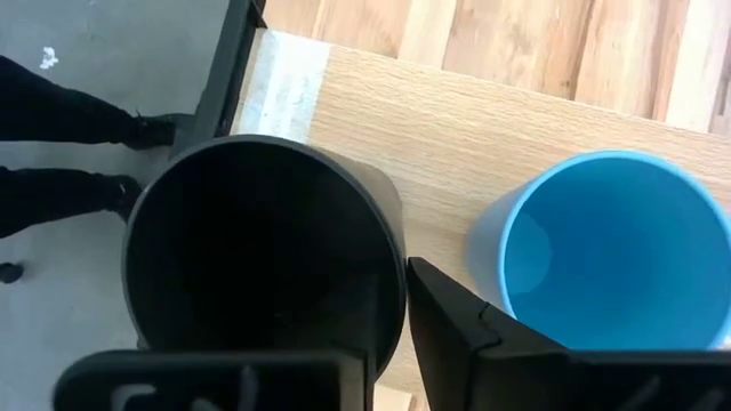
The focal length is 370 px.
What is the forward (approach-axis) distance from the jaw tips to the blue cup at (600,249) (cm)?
6.4cm
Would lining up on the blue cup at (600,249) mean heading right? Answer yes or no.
yes
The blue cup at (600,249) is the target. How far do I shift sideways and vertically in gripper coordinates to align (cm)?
10.4cm to the right, then 2.6cm down
